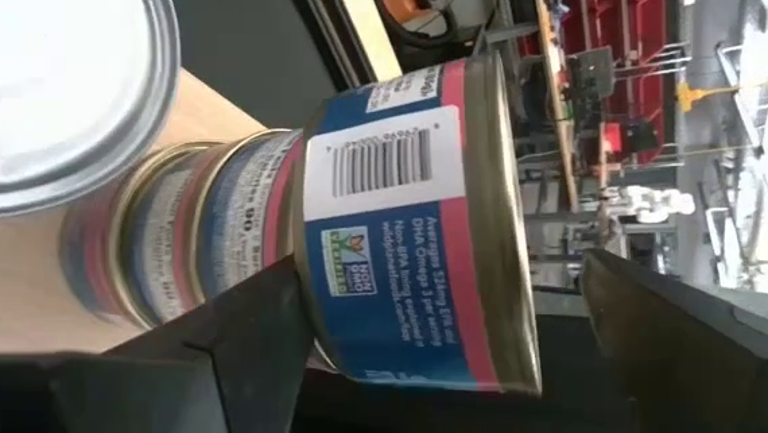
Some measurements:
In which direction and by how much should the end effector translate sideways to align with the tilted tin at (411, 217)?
Laterally, the tilted tin at (411, 217) lies away from the gripper tips by 0.4 in to the left.
